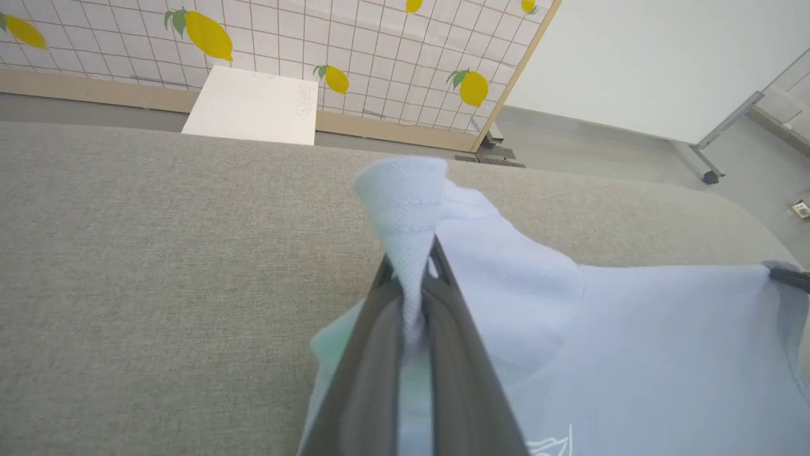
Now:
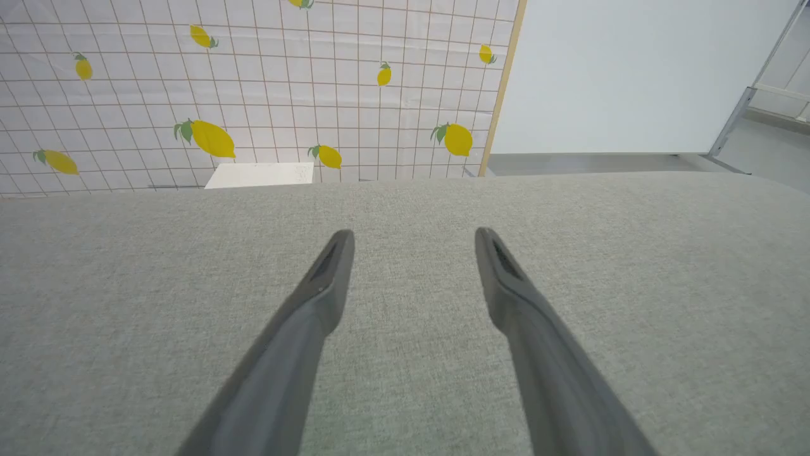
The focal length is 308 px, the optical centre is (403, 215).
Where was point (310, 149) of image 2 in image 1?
[316, 68]
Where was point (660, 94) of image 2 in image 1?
[677, 79]
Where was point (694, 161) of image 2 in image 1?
[681, 149]
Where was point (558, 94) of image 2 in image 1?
[583, 55]
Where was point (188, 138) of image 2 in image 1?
[181, 30]
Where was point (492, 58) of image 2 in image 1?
[534, 9]
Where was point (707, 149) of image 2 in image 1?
[697, 141]
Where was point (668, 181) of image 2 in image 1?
[665, 207]
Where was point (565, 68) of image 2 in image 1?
[599, 29]
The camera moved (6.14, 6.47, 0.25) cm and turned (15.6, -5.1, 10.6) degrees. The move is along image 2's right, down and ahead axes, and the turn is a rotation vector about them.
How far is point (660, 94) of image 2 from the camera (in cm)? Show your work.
In image 1: (677, 79)
Lens distortion: too large to triangulate
Depth by eye ≈ 109.2 cm
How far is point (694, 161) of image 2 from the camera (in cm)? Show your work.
In image 1: (681, 149)
Lens distortion: too large to triangulate
Depth by eye ≈ 134.9 cm
